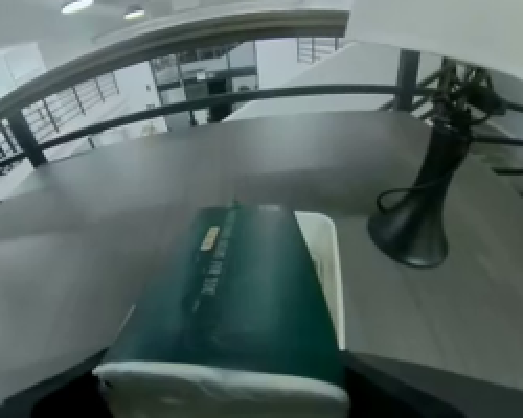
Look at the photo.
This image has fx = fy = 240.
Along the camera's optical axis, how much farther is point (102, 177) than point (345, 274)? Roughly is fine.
8 inches farther.
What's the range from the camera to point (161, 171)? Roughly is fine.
17 inches.
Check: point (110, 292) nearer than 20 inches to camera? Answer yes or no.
yes
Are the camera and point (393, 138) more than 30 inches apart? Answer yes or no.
no
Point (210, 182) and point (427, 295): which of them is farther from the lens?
That would be point (210, 182).
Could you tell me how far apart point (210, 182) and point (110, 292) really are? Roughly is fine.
Looks like 9 inches.
